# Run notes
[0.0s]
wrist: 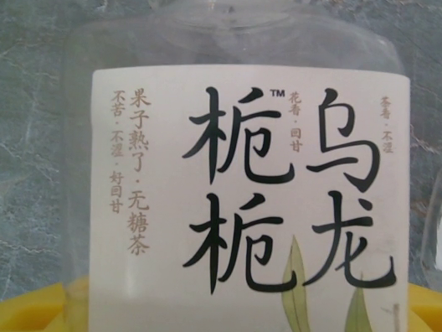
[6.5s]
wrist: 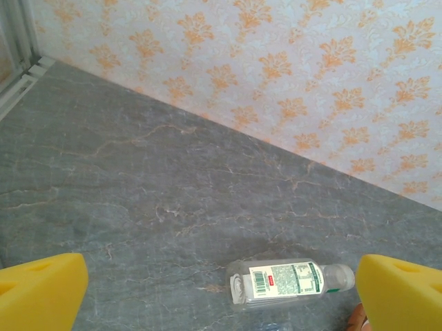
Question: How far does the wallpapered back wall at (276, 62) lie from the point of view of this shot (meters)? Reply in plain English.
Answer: That's 0.443m.

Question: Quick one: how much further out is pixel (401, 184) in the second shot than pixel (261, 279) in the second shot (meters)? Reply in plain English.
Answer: Approximately 0.264m.

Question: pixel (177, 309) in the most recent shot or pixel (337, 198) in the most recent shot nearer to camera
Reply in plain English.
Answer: It's pixel (177, 309) in the most recent shot.

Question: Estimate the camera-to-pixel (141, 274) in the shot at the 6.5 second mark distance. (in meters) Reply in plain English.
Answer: About 0.366m.

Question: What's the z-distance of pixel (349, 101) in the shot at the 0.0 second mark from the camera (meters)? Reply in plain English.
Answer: Around 0.061m.

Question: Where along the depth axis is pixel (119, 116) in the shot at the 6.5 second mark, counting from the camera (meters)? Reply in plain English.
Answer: Its depth is about 0.486m.

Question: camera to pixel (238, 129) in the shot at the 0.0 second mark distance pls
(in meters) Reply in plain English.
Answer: About 0.060m from the camera.

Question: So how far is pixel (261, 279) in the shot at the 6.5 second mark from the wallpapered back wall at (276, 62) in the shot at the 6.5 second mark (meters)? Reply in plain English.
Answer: Estimated: 0.331m.

